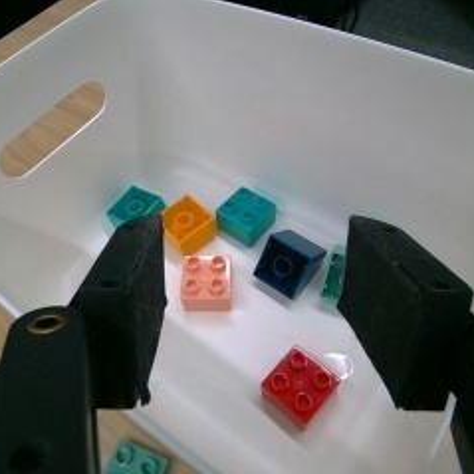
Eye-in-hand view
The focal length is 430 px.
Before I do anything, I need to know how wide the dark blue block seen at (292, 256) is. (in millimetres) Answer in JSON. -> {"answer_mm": 35}
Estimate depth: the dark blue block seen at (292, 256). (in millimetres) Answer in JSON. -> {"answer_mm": 272}
